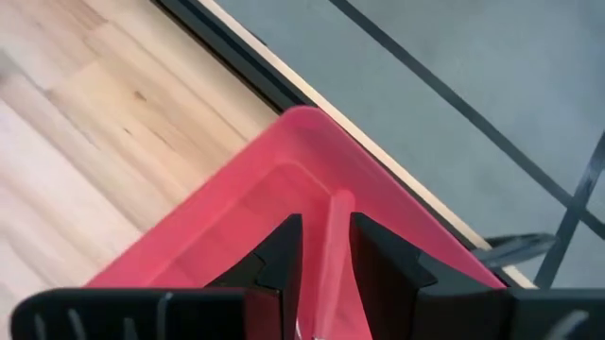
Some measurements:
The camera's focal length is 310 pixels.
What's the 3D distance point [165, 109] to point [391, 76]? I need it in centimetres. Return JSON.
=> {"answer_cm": 130.8}
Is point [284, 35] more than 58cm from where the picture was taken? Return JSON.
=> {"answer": true}
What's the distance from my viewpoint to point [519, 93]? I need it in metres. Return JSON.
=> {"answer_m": 1.524}
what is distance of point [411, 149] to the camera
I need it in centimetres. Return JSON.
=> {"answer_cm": 128.5}
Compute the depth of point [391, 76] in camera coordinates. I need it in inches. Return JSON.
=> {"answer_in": 54.1}
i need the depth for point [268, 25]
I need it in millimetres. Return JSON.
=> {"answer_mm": 1308}
